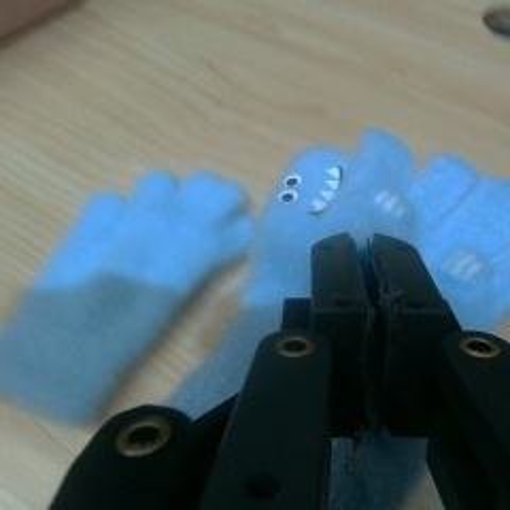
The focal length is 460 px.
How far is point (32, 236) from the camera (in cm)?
22.1
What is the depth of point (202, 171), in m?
0.245
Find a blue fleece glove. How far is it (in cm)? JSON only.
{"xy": [147, 245], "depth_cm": 20.2}
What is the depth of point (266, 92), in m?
0.287
